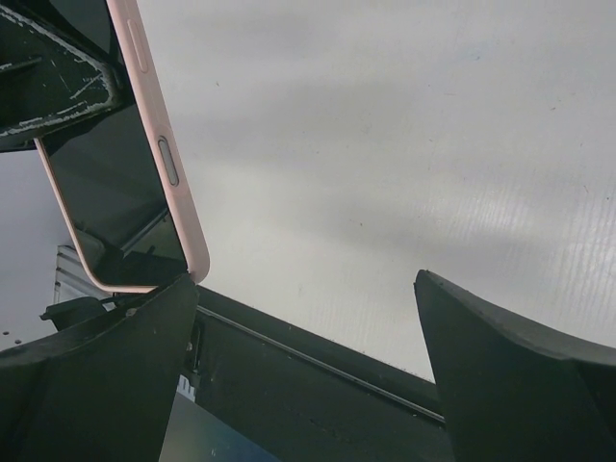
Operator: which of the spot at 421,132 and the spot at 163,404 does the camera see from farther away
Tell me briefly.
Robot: The spot at 421,132, I'd say.
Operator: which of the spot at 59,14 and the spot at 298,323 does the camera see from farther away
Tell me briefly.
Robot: The spot at 298,323, I'd say.
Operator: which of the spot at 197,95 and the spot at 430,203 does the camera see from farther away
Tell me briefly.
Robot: The spot at 197,95, I'd say.
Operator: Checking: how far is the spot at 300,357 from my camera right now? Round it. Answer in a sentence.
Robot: The spot at 300,357 sits about 43 cm away.
